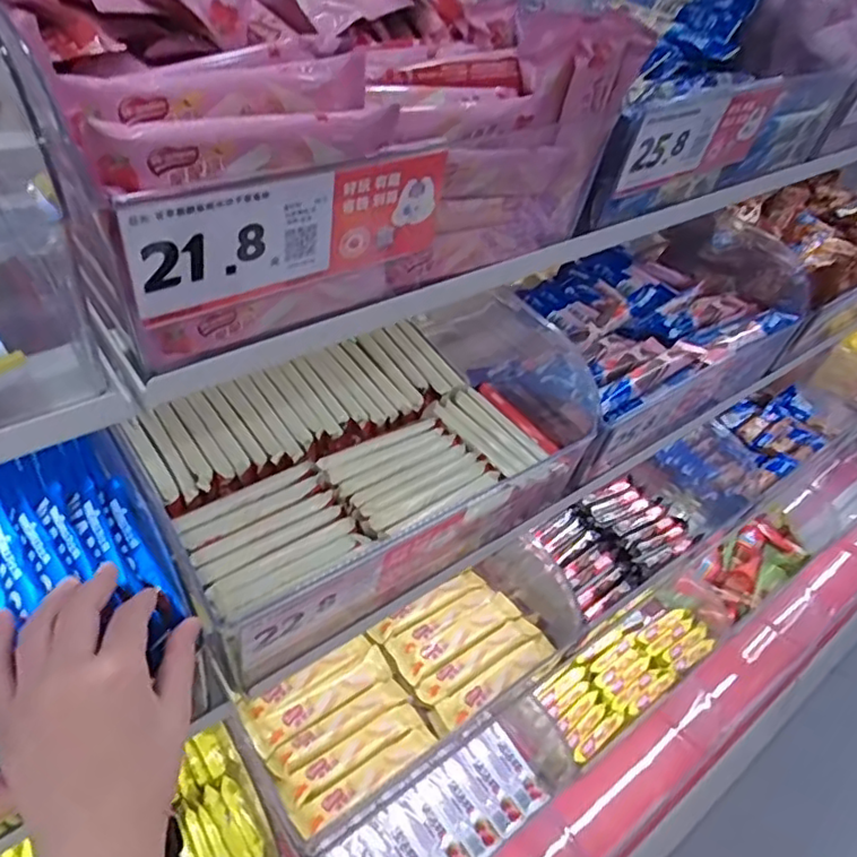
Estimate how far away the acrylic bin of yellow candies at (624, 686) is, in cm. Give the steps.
Opposite edges: (557, 729), (692, 609)
True size ≈ 26.6 cm
Apparent size = √((692 - 557)² + (729 - 609)²) = 181 px
Focal length ≈ 650 px
Depth = focal length · true size / apparent size = 650 · 26.6 / 181 = 95.5 cm
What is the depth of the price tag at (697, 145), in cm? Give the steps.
Opposite edges: (613, 197), (781, 78)
True size ≈ 15.6 cm
Apparent size = √((781 - 613)² + (197 - 78)²) = 206 px
Depth = focal length · true size / apparent size = 650 · 15.6 / 206 = 49.2 cm
